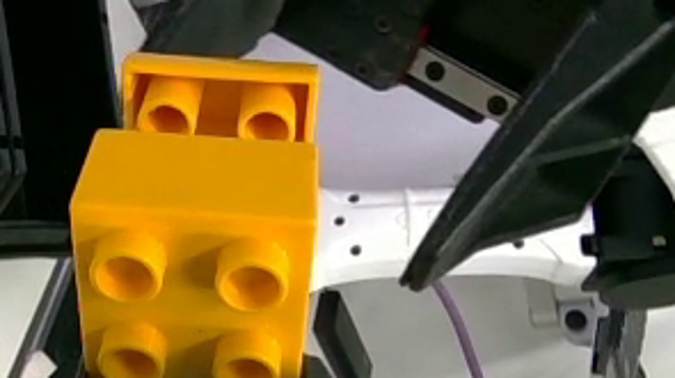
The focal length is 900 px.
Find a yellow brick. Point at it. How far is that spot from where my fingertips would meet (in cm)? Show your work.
Where the fingertips would meet: at (197, 369), depth ~ 14.9 cm
Yellow brick: at (193, 227), depth ~ 11.2 cm
Ahead = object depth - fingertip depth = 11.2 - 14.9 = -3.7 cm
Right of the fingertips ~ 0.1 cm
Down from the fingertips ~ -2.2 cm
Distance = sqrt(ahead**2 + right**2 + down**2) = sqrt((-3.7)**2 + 0.1**2 + (-2.2)**2) = 4.3 cm
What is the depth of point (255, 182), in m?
0.117
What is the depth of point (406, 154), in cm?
92.2
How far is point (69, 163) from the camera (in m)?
0.572
